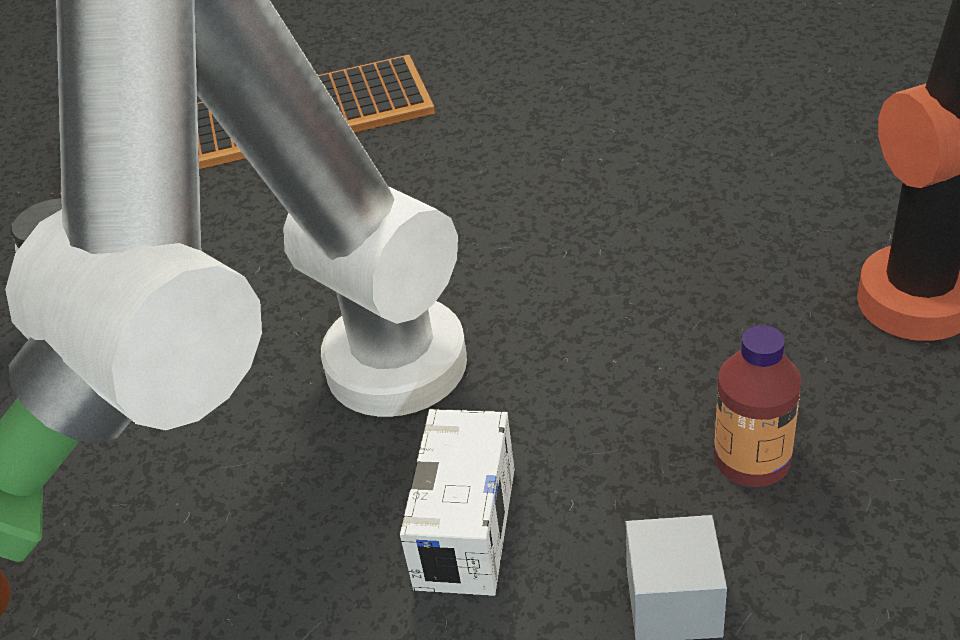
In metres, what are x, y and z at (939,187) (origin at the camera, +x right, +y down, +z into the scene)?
(0.364, -0.105, 0.894)

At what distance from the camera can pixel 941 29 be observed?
1.357 m

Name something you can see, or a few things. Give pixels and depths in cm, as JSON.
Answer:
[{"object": "bottle", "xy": [757, 410], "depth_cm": 82.5}, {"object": "box", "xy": [459, 502], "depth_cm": 81.3}]

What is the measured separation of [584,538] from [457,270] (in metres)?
0.347

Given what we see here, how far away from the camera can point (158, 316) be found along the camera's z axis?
1.922 feet

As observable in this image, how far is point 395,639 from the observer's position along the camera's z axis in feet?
2.675

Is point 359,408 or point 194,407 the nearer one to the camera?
point 194,407

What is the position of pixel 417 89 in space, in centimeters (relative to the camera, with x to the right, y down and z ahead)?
(-7.4, -27.4, 134.4)

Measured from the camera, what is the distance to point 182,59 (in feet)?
2.059

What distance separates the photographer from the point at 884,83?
1283 millimetres

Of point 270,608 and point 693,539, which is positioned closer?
point 693,539

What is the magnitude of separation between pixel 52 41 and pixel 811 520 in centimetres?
123.3

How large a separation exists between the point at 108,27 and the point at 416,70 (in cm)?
80.5

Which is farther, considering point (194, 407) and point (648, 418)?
point (648, 418)

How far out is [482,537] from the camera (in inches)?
31.01

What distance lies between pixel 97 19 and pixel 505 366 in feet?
1.662

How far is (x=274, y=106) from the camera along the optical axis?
0.744 meters

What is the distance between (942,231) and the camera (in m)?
0.921
